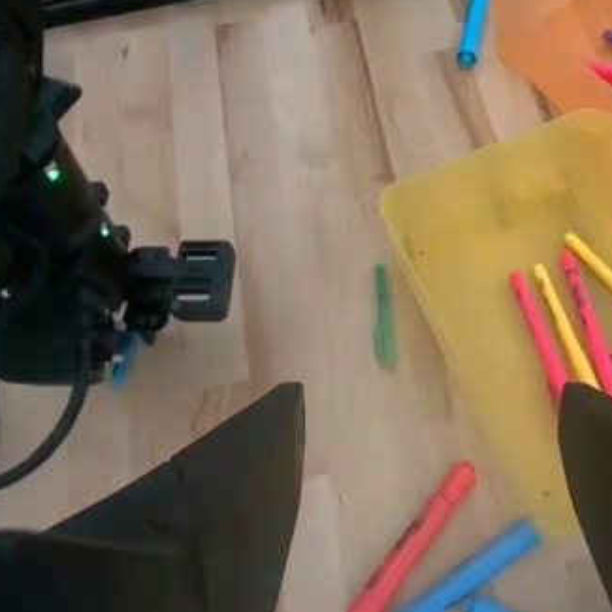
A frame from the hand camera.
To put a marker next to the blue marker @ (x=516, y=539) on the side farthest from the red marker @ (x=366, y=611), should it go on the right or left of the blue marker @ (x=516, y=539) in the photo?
right

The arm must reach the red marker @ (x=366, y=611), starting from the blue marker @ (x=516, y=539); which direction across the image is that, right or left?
left

